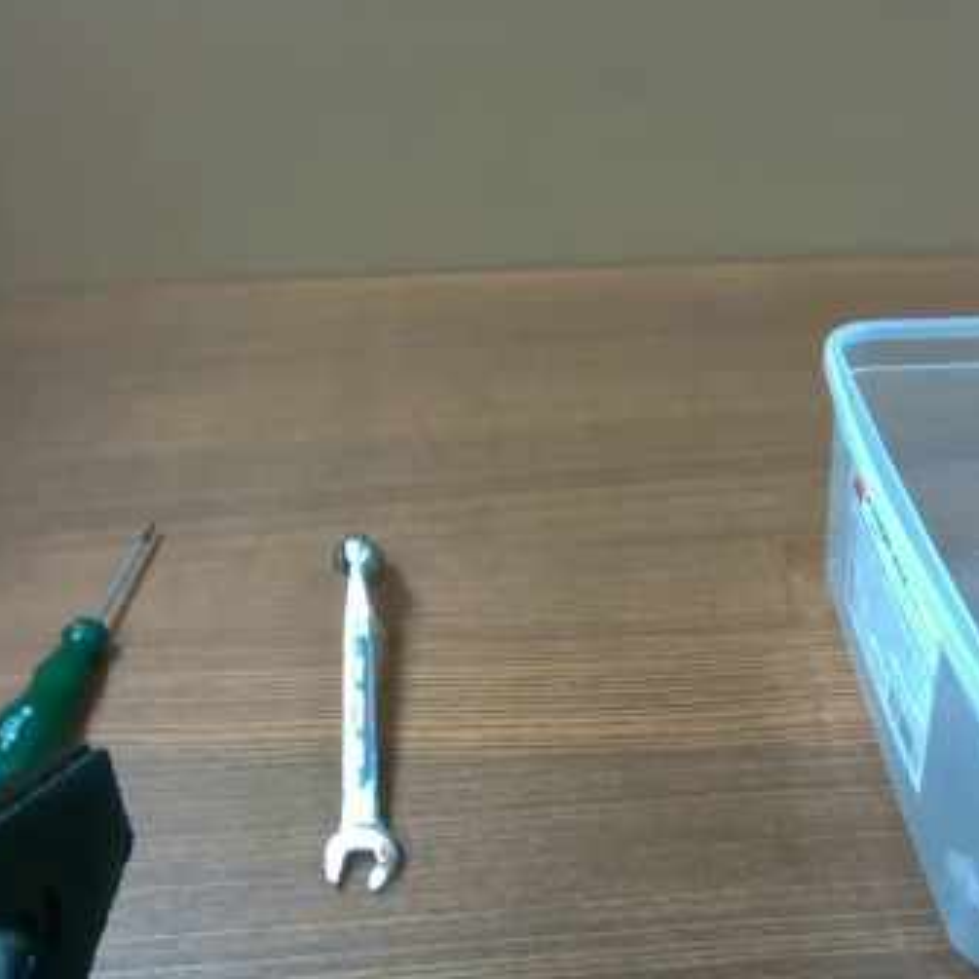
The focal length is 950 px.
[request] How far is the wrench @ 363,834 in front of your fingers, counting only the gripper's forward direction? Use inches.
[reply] Approximately 4.9 inches.
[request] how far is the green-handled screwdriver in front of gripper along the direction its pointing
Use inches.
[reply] 6.2 inches forward.
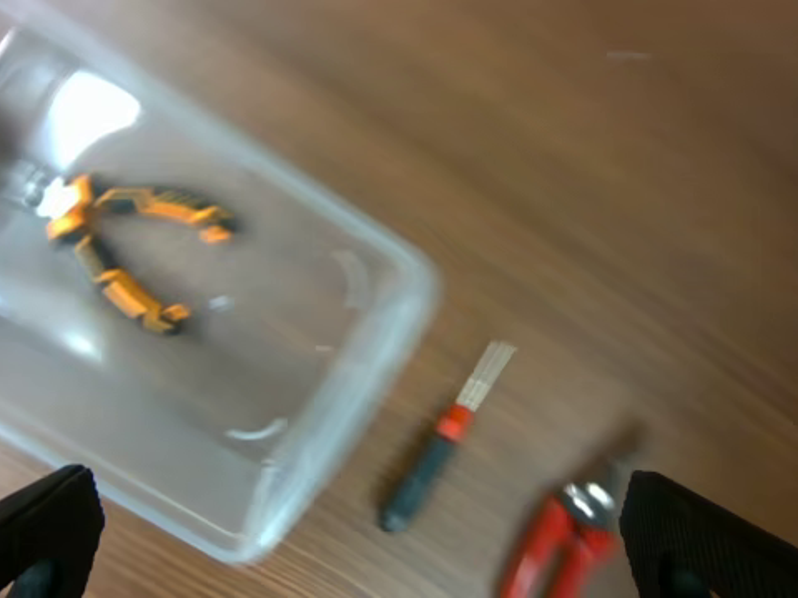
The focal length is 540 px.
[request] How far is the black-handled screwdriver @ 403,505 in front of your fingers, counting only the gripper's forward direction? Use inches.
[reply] Approximately 7.7 inches.
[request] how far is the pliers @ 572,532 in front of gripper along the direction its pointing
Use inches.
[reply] 7.8 inches forward.
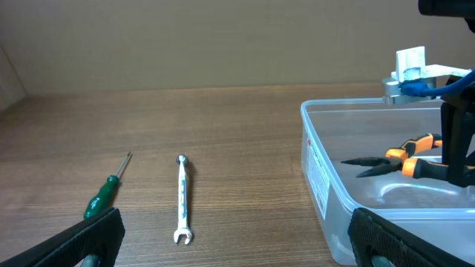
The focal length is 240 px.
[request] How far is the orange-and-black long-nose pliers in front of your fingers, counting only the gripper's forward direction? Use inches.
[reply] Approximately 5.6 inches.
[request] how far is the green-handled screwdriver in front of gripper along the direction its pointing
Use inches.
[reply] 6.1 inches forward.
